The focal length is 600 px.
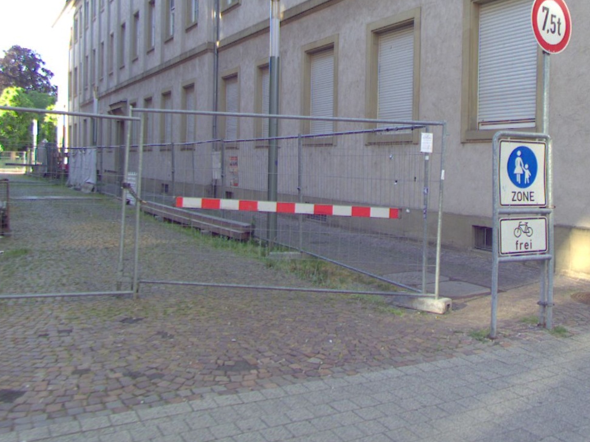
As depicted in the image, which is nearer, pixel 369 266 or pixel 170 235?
pixel 369 266

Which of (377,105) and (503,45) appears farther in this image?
(377,105)

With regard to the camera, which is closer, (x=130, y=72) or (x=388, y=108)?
(x=388, y=108)

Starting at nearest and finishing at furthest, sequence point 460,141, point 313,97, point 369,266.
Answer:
1. point 369,266
2. point 460,141
3. point 313,97

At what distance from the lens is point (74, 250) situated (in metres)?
9.59

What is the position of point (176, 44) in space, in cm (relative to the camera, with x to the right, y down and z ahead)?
(-449, -642, 2238)

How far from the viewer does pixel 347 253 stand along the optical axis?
404 inches

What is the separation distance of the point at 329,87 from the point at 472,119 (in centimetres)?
484

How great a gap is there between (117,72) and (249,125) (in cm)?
1712

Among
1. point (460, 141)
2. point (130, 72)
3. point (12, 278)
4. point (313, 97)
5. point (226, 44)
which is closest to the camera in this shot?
point (12, 278)

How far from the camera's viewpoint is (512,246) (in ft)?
17.7

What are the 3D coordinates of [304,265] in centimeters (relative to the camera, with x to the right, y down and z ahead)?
(13, 61, 867)

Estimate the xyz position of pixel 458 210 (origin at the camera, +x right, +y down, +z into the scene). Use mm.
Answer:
(2746, -175, 10013)

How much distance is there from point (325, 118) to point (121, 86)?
19.6m

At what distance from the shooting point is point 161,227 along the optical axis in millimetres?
12922

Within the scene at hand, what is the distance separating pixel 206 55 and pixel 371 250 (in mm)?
11632

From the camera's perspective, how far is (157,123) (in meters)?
24.9

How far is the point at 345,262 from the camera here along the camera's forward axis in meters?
9.31

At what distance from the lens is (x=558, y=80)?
8.15 metres

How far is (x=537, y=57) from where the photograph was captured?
340 inches

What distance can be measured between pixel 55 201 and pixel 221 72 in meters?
6.63

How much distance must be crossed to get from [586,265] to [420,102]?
4.12 meters

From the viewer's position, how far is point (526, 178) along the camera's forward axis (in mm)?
5459
